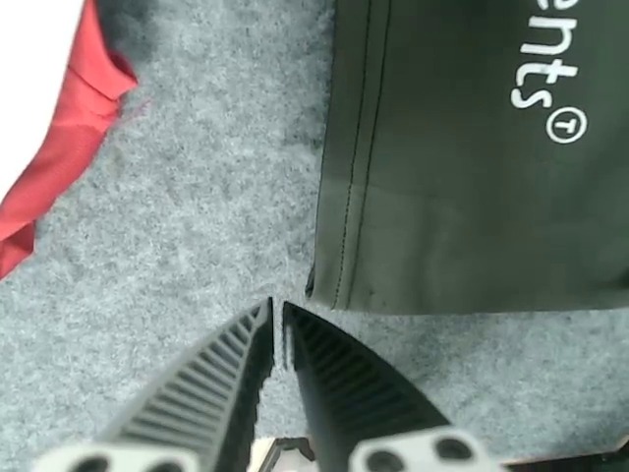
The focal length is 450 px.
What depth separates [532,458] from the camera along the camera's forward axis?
247 millimetres

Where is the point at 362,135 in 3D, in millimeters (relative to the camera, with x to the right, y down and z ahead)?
(20, -34, 155)

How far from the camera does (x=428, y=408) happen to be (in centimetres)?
8.6

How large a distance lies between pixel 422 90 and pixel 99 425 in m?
0.190

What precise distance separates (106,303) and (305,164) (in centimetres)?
9.2

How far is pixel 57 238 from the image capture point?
0.523 ft

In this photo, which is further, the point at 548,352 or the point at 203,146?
the point at 548,352

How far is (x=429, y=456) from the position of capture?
72mm

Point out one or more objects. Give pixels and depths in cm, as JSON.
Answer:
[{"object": "red shirt", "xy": [69, 128], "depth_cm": 13.8}]

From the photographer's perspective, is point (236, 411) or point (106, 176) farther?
point (106, 176)

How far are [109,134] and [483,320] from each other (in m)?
0.171

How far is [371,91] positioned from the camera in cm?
14.8

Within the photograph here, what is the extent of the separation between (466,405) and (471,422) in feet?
0.040

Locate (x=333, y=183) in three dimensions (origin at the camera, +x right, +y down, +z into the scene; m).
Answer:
(0.011, -0.018, 0.163)

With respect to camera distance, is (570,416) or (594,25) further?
(570,416)

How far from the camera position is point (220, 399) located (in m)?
0.088

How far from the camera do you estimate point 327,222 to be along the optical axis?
0.170 m

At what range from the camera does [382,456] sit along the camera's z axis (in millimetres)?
73
